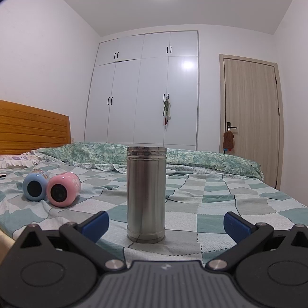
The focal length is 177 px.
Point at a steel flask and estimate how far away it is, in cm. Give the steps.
Location: (145, 194)
Endpoints: (127, 194), (165, 195)
Apparent size = √((165 − 127)² + (195 − 194)²) = 38 px
Real size ≈ 5.9 cm
Distance = focal length × real size ÷ apparent size = 177 × 5.9 ÷ 38 = 27.5 cm
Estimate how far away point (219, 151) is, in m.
2.253
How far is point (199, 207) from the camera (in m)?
0.452
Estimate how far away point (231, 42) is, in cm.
207.0
